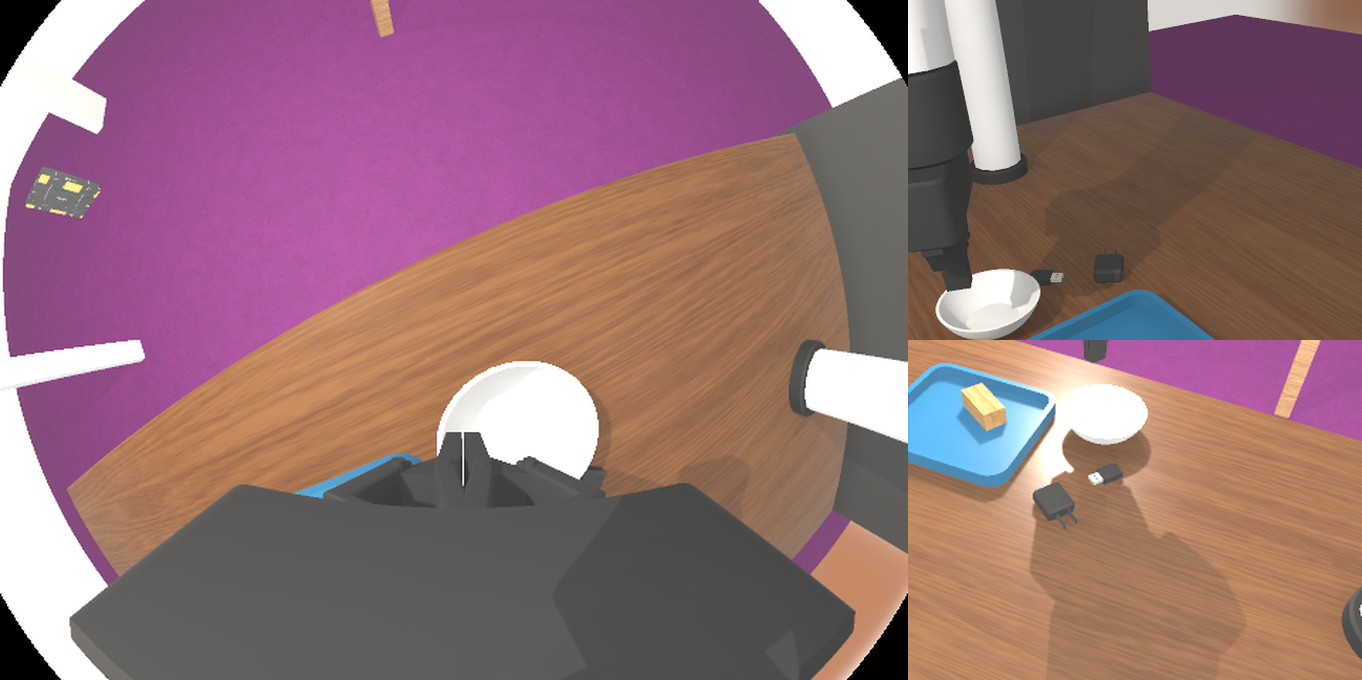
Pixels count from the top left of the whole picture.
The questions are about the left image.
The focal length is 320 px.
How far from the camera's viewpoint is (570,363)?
20.9cm

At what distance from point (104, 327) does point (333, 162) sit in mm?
1553

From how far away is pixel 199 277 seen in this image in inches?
39.45

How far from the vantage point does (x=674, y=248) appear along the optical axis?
0.204 m

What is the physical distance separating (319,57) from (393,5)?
45.0cm

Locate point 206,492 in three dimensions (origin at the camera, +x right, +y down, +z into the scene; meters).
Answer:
(-0.229, 0.141, 0.214)

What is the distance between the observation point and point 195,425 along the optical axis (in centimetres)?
20.8

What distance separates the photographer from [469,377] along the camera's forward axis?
0.209 meters

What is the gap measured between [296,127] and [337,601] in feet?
4.589

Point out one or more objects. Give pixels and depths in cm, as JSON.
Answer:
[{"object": "bowl", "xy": [527, 416], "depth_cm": 20.7}]

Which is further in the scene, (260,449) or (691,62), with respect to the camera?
(691,62)

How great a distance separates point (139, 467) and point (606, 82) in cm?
175.4

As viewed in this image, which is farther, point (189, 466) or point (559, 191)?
point (559, 191)

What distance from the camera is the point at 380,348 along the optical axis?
20.6 centimetres

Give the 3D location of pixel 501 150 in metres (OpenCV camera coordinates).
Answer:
(0.166, -0.662, 0.990)

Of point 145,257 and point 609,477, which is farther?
point 145,257

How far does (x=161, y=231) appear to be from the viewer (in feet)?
3.202

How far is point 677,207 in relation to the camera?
201mm
